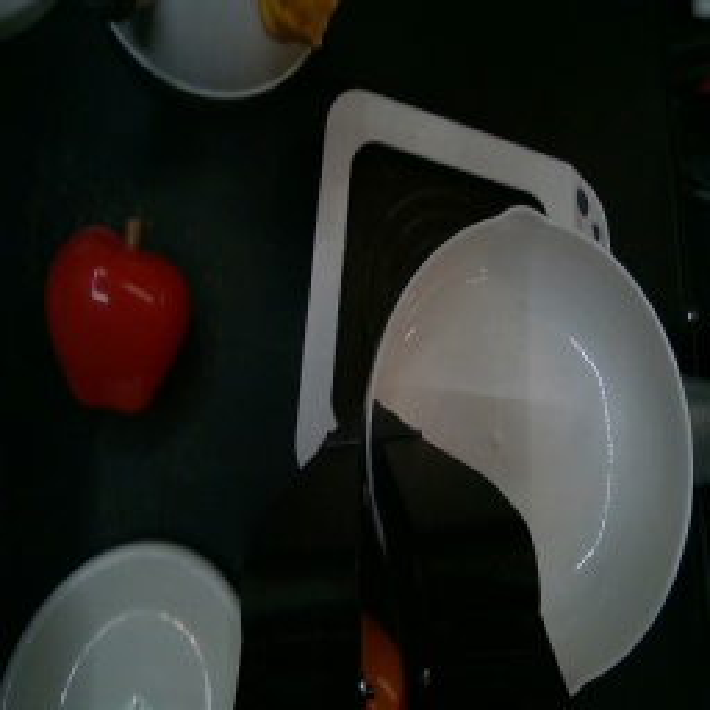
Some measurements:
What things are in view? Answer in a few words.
Apple, white bowls, white-framed black panel, gripper
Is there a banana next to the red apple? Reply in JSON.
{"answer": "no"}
The point at 375,167 vs the point at 92,467, which is nearer the lens?
the point at 92,467
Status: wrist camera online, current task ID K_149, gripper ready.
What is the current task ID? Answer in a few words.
K_149
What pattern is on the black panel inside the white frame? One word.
Rings
